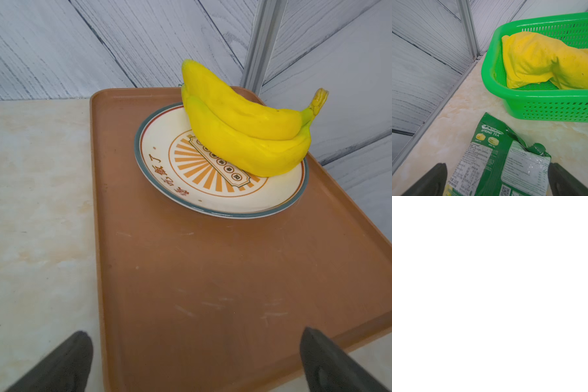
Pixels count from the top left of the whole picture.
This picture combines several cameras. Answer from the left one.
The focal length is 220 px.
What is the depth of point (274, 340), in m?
0.156
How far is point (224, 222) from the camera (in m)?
0.215
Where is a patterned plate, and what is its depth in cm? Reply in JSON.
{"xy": [194, 190], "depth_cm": 22.0}
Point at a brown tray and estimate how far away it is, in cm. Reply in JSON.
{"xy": [227, 288], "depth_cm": 17.4}
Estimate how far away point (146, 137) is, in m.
0.249
